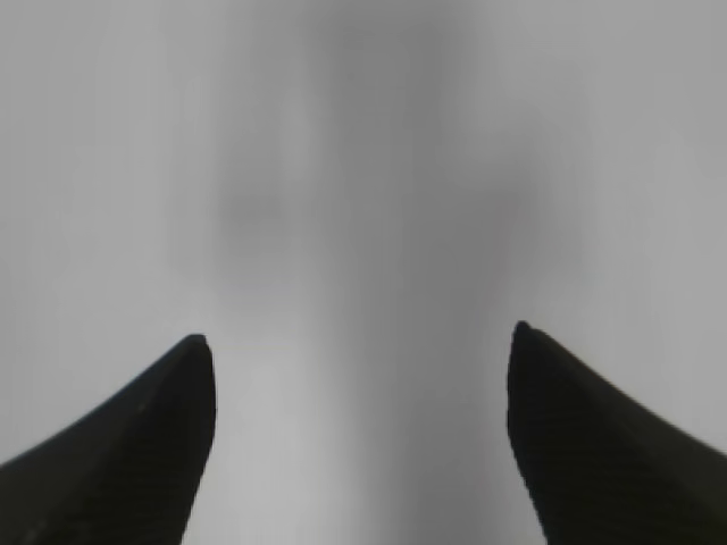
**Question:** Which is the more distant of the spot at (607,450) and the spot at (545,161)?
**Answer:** the spot at (545,161)

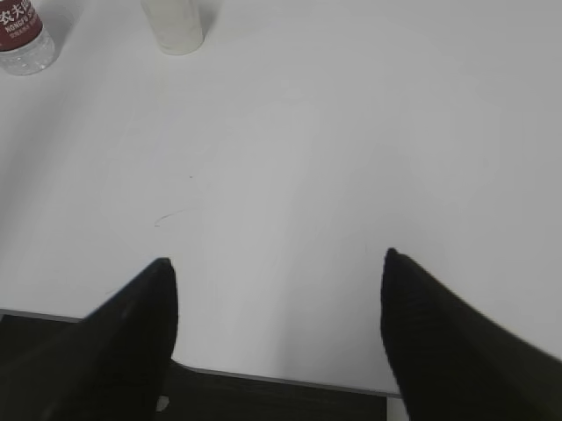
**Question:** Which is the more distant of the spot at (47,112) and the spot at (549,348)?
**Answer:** the spot at (47,112)

